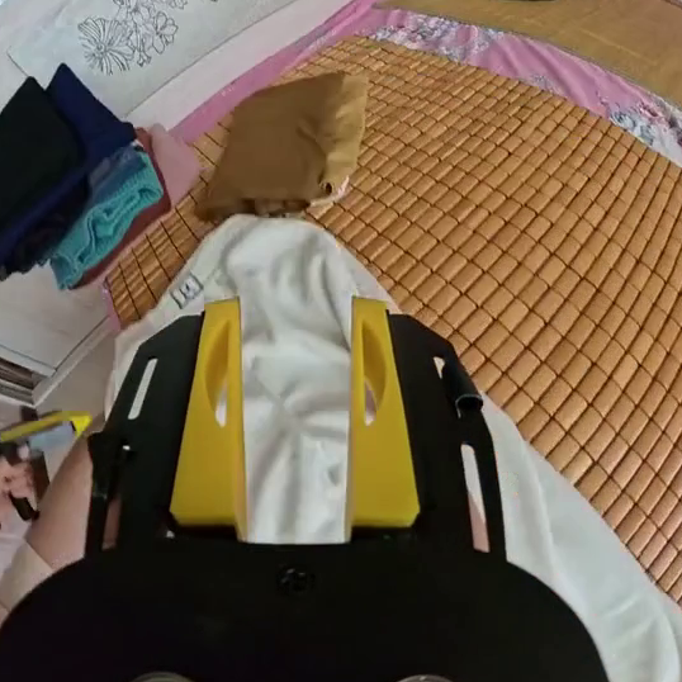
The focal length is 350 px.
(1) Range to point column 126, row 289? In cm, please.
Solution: about 60.3 cm
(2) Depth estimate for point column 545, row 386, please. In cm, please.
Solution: about 37.7 cm
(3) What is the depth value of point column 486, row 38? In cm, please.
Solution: about 62.5 cm
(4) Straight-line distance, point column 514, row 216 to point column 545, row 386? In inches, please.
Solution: about 9.3 in
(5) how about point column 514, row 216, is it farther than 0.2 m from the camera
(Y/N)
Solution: Y
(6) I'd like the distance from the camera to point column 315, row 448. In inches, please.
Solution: about 15.3 in
